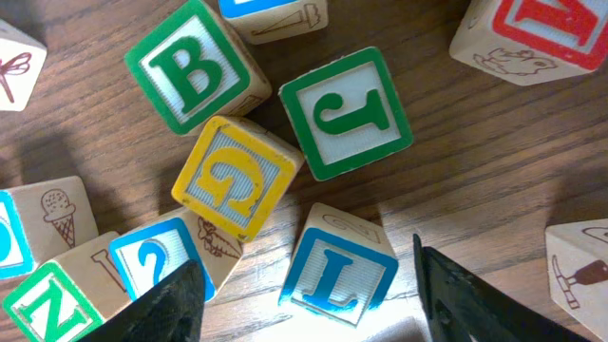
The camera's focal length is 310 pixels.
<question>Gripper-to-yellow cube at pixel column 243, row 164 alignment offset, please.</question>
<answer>left 0.017 m; up 0.034 m</answer>
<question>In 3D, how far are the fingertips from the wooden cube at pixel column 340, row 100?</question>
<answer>roughly 0.056 m</answer>
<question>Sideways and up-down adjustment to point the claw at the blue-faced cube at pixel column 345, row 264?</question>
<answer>right 0.014 m; up 0.007 m</answer>
